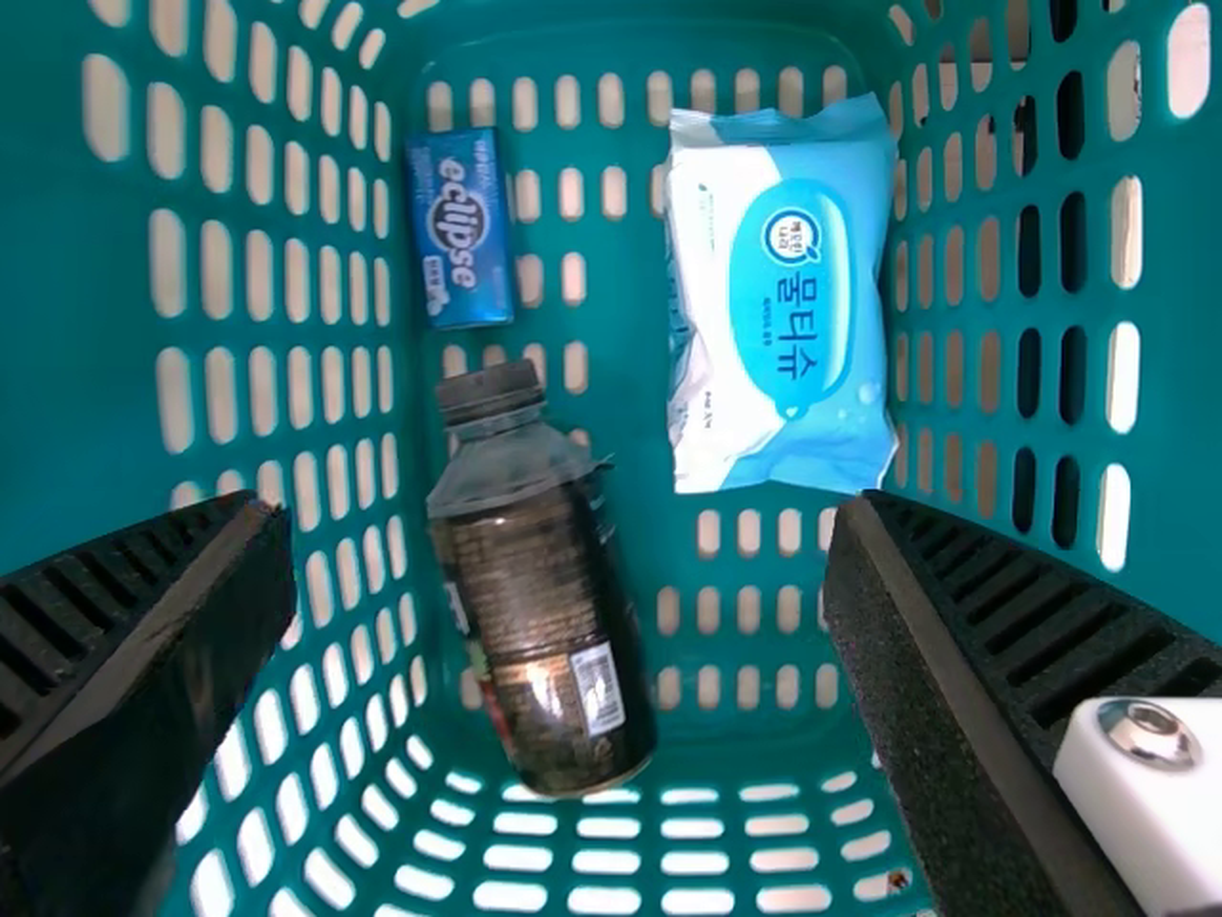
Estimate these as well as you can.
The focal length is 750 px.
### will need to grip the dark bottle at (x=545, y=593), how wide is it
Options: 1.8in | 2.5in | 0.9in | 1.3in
2.5in

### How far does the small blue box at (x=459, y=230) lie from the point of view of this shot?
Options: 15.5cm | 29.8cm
29.8cm

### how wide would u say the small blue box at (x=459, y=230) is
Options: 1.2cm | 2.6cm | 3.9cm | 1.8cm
3.9cm

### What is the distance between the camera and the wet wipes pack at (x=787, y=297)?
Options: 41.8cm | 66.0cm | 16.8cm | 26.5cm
26.5cm

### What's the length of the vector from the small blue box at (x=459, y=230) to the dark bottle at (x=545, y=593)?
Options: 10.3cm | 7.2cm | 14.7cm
14.7cm

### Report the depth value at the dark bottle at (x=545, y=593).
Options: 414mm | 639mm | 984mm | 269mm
269mm

